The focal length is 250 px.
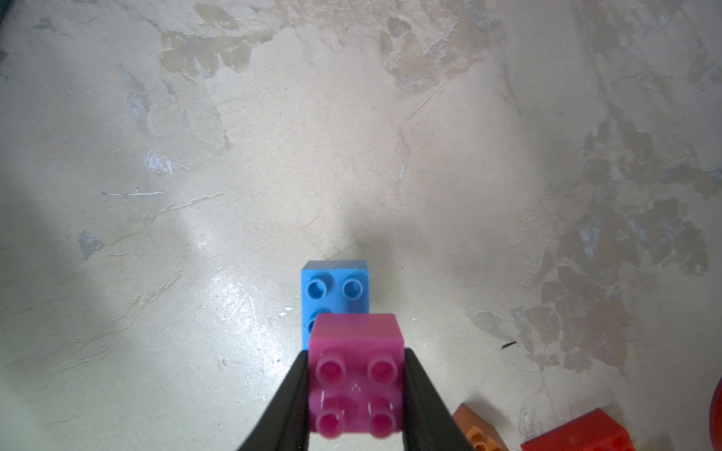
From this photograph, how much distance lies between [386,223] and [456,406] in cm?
13.4

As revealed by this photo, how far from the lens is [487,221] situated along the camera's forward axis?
177mm

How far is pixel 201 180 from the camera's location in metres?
0.17

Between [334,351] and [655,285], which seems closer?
[334,351]

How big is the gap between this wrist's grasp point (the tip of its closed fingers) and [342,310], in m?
0.03

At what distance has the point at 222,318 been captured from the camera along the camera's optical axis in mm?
175

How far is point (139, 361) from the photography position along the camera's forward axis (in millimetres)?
175

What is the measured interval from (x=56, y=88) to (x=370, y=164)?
210 millimetres

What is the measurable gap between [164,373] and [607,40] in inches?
14.72

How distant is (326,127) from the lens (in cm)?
17.1

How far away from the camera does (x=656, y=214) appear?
0.592ft

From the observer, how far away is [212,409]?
17.8 centimetres

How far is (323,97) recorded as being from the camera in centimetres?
17.0

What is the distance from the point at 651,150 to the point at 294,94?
0.827 ft

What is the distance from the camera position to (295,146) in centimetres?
17.1

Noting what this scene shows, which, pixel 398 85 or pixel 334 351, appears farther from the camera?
pixel 398 85

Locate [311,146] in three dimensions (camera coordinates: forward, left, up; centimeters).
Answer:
(17.1, 3.0, 4.8)

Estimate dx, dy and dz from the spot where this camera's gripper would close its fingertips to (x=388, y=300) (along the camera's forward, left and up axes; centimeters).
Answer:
(8.3, -2.2, 0.0)

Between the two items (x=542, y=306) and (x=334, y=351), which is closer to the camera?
(x=334, y=351)

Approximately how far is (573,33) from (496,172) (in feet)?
0.34

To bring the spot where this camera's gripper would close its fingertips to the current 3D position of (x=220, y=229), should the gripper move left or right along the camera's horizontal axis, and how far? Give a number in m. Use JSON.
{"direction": "left", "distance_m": 0.093}

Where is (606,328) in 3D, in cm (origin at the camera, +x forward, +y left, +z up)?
(18.3, -18.1, -7.1)

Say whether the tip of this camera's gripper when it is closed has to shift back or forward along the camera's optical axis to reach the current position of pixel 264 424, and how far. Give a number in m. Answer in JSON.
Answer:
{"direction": "back", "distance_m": 0.032}

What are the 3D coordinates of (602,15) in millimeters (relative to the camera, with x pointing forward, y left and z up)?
(174, -169, 133)

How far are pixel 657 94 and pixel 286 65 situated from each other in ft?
0.84
